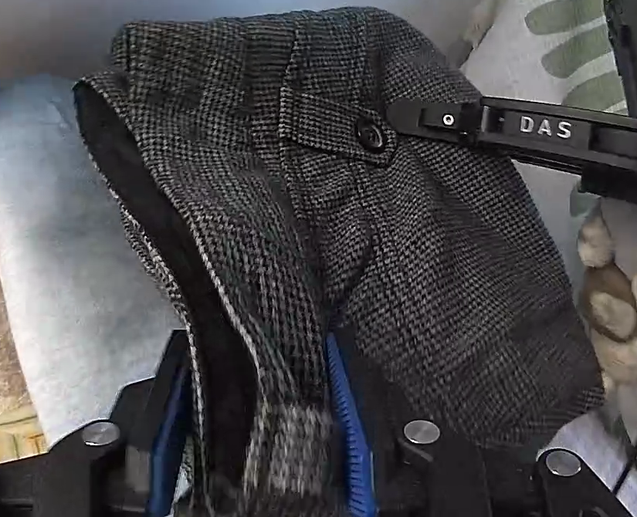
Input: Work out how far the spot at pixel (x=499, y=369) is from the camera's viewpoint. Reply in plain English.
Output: About 158 millimeters.
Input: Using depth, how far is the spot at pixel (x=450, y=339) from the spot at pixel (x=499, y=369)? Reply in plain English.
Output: I get 24 millimeters.
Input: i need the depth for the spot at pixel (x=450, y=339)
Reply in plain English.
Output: Somewhere near 155 millimeters.
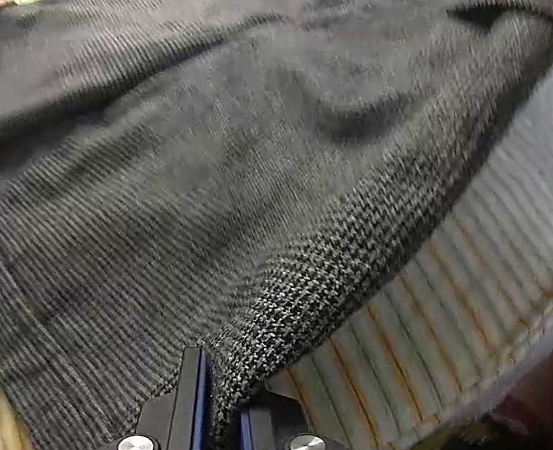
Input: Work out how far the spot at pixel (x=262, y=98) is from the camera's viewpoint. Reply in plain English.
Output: About 201 millimeters.
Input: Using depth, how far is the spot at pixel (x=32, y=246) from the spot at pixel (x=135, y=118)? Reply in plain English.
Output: I get 81 millimeters.
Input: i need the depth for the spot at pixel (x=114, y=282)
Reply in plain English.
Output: Somewhere near 157 millimeters.
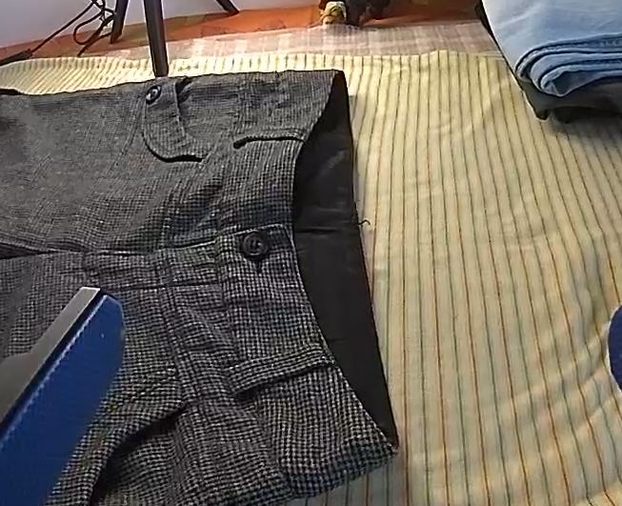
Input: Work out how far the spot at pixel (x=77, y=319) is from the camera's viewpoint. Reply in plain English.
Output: About 101 millimeters.
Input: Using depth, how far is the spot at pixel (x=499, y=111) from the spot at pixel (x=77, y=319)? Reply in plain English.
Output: I get 423 millimeters.
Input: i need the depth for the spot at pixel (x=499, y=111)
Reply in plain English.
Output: Somewhere near 454 millimeters.
